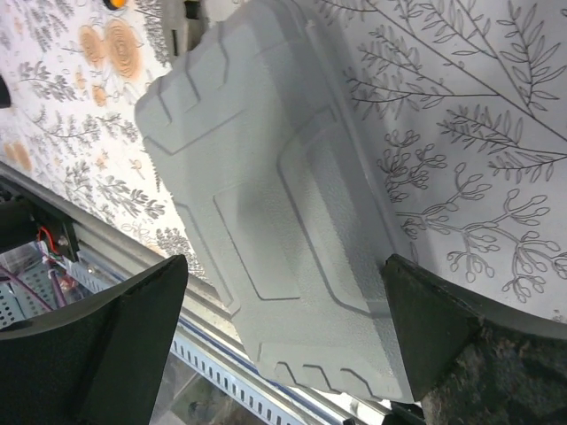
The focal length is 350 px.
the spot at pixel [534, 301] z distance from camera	15.8 centimeters.
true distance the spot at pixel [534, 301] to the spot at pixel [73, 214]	45.8 centimeters.
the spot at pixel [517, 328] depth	6.7 centimeters.
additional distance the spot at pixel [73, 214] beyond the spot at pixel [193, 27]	22.9 centimeters.
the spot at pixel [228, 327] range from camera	31.7 centimeters.
